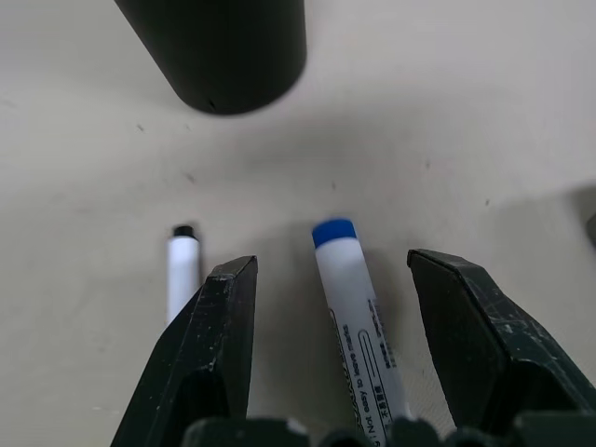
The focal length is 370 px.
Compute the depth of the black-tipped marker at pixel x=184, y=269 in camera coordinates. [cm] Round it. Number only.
12
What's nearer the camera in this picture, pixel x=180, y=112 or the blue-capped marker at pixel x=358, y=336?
blue-capped marker at pixel x=358, y=336
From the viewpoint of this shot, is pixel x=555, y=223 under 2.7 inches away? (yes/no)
no
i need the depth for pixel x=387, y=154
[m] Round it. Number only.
0.14
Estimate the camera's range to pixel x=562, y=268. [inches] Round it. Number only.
5
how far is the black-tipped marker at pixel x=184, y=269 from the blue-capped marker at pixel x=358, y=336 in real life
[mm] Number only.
60
